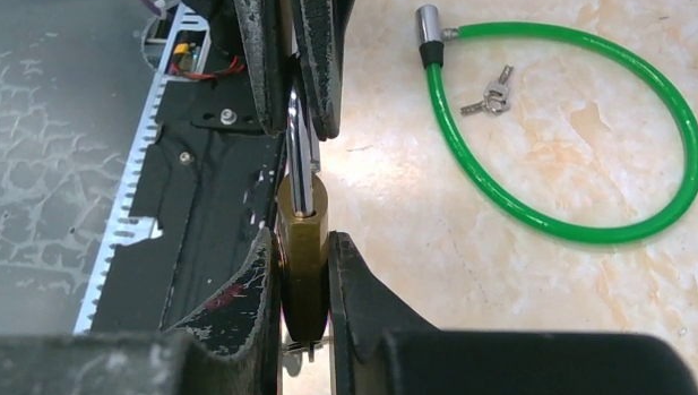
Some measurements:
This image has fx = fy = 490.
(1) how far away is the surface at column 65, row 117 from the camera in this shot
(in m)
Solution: 0.425 metres
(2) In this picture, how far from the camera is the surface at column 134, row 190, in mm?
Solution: 395 millimetres
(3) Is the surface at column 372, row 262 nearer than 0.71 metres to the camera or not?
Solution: Yes
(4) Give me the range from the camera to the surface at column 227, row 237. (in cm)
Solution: 38.1 centimetres
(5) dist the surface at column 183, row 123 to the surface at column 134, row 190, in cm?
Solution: 7.1 centimetres
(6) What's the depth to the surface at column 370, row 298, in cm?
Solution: 9.4 centimetres
